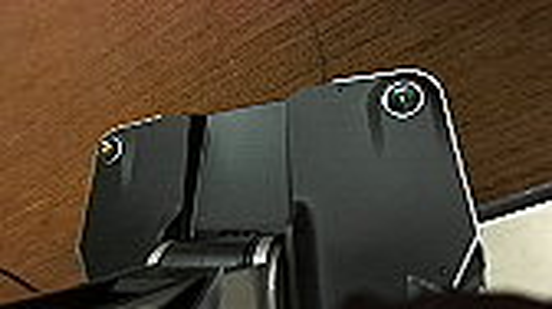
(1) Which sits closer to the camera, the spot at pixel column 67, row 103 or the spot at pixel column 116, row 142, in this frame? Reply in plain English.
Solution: The closer one is the spot at pixel column 116, row 142.
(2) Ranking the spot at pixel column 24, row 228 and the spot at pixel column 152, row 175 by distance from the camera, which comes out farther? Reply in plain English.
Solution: The spot at pixel column 24, row 228 lies farther out.
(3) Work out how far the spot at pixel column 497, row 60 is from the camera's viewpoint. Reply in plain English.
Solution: Depth: 61.3 cm.
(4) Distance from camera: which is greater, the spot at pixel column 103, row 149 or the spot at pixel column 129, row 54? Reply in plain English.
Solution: The spot at pixel column 129, row 54, it's more distant.
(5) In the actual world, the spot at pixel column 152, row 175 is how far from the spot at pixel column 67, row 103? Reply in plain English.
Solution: ~73.5 cm
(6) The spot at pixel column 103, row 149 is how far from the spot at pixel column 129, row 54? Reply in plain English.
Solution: Best guess: 53.0 cm.
